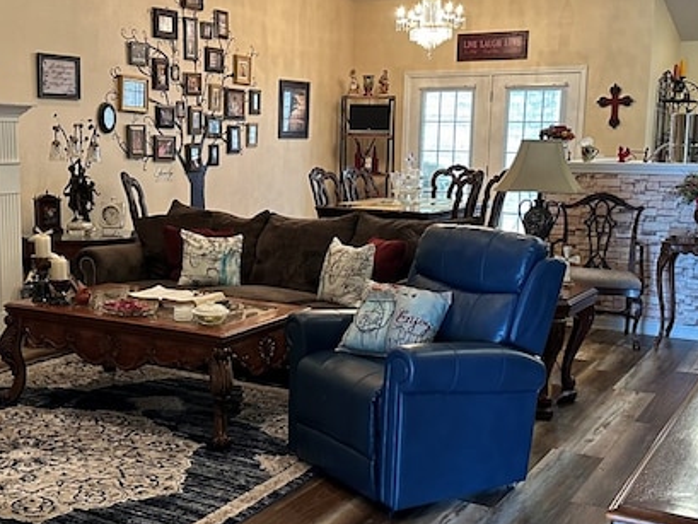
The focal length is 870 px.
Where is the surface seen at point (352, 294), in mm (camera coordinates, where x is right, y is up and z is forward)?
(16, -178, 4799)

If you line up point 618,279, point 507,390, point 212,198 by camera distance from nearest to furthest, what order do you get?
point 507,390, point 618,279, point 212,198

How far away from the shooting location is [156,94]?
24.2 ft

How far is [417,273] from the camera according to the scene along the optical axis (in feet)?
13.1

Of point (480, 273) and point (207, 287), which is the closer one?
point (480, 273)

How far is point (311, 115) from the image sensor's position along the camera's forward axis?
31.6ft

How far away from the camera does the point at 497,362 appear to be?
3280mm

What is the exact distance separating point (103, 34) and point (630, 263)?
14.5ft

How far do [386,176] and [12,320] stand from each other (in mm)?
6262

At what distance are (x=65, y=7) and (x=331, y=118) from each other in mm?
4179

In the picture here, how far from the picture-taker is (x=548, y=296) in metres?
3.55

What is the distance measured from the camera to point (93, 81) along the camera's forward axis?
22.1 feet

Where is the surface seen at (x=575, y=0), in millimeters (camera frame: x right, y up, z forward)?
(2283, 2638, 9041)

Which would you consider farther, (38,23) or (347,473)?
(38,23)

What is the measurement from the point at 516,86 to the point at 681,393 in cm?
511

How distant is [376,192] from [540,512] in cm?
690

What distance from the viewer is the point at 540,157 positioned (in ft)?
15.6

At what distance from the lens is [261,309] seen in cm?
434

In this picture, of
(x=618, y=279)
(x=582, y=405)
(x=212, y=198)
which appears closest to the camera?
(x=582, y=405)

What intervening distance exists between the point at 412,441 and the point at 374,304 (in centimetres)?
66

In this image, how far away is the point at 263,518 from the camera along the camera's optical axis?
10.4 ft

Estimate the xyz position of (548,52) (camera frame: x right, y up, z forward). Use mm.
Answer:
(2057, 2173, 9242)

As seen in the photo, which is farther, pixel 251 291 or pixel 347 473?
pixel 251 291
